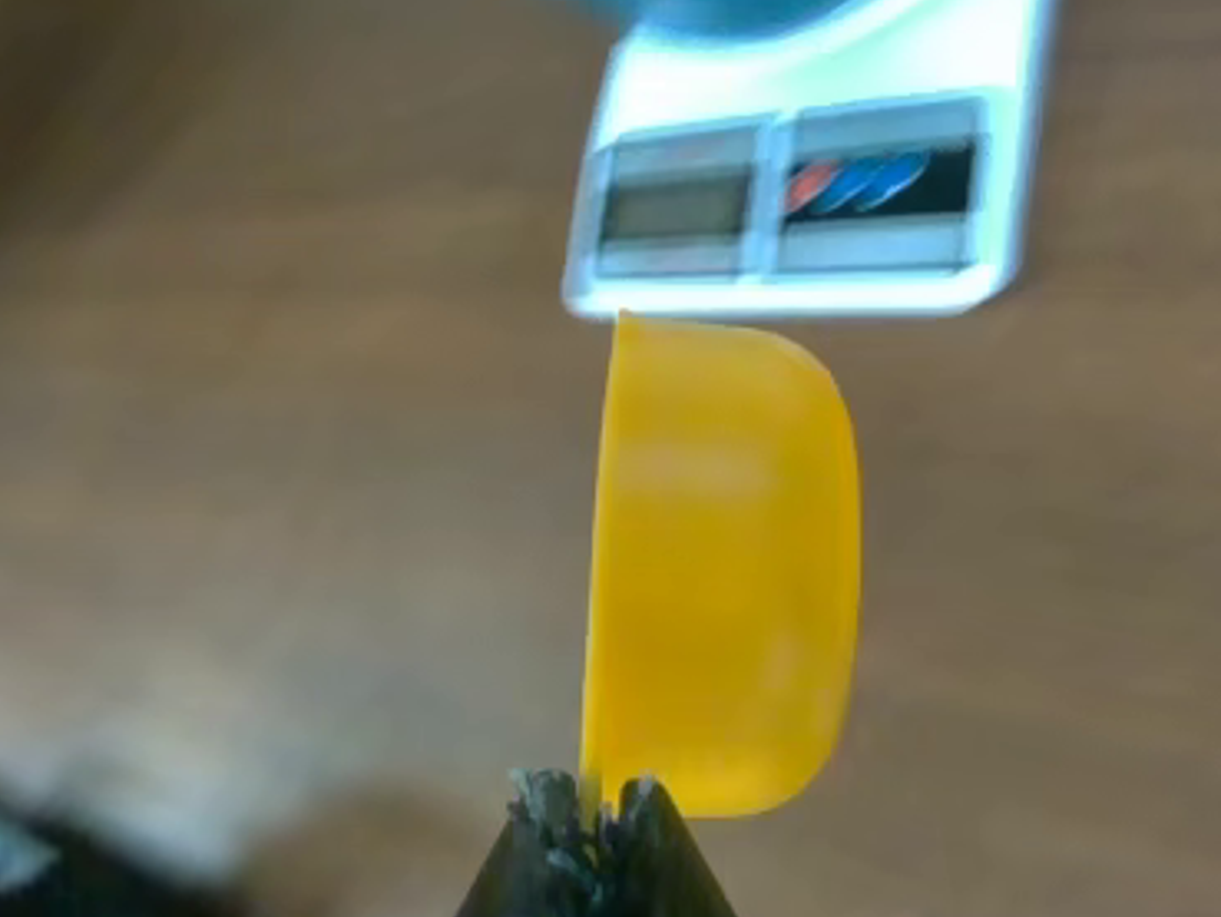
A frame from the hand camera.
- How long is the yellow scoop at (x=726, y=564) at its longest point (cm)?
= 5
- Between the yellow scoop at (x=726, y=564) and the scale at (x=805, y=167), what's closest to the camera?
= yellow scoop
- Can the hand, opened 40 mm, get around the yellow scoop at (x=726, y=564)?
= yes
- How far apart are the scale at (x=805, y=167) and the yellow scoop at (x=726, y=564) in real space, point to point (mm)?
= 260
